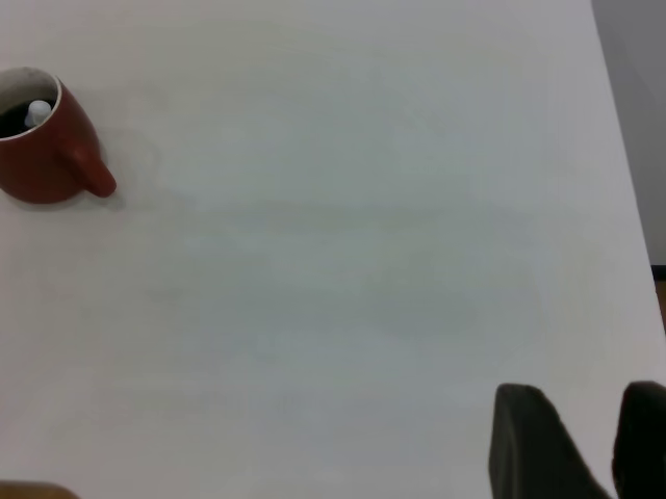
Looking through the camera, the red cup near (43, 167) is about 52.2 centimeters away.
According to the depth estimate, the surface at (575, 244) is 55.1 centimeters from the camera.
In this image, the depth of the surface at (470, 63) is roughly 65.5 centimeters.
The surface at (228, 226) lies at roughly 55.7 centimeters from the camera.
